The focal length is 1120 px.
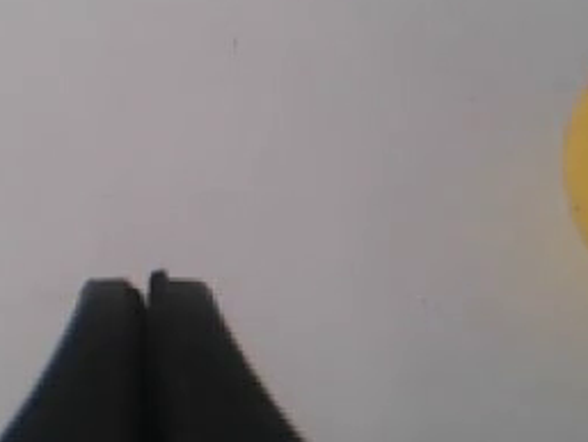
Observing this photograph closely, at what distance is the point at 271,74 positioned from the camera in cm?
34.3

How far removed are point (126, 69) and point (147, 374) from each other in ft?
0.851

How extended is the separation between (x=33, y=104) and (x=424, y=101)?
0.117m

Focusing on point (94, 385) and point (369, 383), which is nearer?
point (94, 385)

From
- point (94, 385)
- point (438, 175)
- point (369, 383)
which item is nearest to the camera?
point (94, 385)

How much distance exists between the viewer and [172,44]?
0.353 meters

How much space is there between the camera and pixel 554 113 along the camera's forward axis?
1.091 feet

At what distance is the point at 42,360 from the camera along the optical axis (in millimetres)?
277

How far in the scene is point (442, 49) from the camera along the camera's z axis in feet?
1.149

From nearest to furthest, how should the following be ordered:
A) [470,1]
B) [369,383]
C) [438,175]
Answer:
[369,383] < [438,175] < [470,1]

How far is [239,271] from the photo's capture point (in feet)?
0.968

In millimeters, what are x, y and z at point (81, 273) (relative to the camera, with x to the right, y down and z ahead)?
(-55, 14, 294)

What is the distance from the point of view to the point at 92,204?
0.309m

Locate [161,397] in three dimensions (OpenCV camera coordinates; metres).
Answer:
(-0.011, 0.014, 0.094)

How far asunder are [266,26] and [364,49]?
33 millimetres

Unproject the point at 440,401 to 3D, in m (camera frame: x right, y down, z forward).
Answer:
(0.032, 0.040, 0.272)

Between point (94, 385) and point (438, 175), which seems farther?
point (438, 175)

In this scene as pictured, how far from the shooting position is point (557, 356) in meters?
0.281

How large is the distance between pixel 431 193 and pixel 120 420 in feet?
0.754

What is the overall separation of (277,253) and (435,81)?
0.262 feet

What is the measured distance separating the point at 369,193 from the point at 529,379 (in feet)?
0.211

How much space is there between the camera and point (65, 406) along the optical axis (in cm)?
9.0
